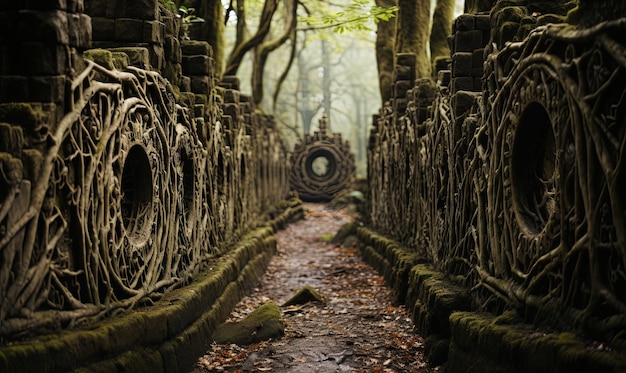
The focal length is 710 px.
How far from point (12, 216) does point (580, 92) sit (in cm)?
396

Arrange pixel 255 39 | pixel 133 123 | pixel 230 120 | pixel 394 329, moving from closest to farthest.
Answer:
pixel 133 123 < pixel 394 329 < pixel 230 120 < pixel 255 39

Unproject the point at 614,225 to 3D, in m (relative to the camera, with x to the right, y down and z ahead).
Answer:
(1.89, 0.25, 4.46)

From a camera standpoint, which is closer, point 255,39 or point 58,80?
point 58,80

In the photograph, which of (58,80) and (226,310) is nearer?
(58,80)

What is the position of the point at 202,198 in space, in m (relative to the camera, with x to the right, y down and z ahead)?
(-1.65, 0.18, 10.59)

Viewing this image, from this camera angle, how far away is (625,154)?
4.34 metres

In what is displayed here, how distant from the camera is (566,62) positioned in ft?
17.4

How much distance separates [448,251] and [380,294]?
282cm

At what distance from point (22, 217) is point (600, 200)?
12.7 feet

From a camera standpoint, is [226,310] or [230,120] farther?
[230,120]

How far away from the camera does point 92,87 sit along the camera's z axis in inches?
234

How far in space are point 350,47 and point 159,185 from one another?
1985 inches

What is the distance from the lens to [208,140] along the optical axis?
11094mm

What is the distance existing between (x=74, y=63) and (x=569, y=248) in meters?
4.08

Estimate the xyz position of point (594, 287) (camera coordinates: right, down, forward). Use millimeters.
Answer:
(1852, 665, 4668)

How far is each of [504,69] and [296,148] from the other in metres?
27.0

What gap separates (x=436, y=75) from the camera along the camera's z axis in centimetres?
1184

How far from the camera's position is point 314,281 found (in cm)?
1339

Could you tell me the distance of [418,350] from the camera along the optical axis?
8.14 m

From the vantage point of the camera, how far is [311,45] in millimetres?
59000

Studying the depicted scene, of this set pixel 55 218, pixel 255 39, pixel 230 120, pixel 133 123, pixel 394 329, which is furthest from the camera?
pixel 255 39

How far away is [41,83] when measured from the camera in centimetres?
535
